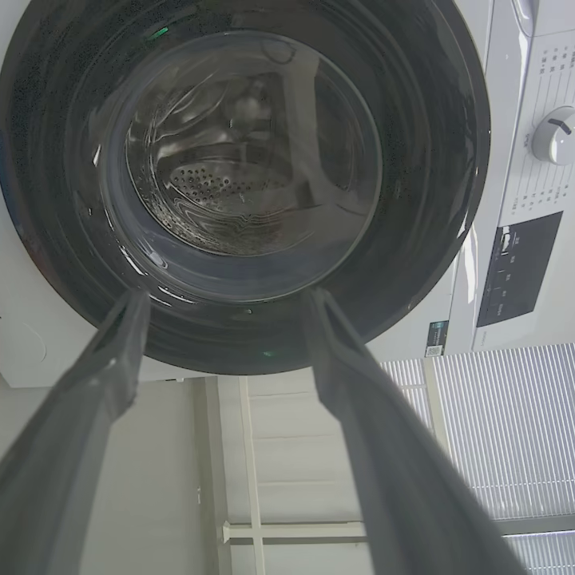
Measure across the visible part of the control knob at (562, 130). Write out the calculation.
Physical size ≈ 5.6 cm
Edge pixels: (553, 163), (569, 107)
Size in the image = √((569 − 553)² + (163 − 107)²) = 58 px
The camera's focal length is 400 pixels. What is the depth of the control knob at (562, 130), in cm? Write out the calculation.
Distance from the camera = focal length × physical size ÷ size in the image = 400 × 5.6 ÷ 58 = 38.6 cm
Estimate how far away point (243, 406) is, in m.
2.07
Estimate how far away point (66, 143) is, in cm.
40.3
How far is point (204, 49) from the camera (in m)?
0.38
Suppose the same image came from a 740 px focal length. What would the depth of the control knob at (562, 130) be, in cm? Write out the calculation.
Distance from the camera = focal length × physical size ÷ size in the image = 740 × 5.6 ÷ 58 = 71.4 cm
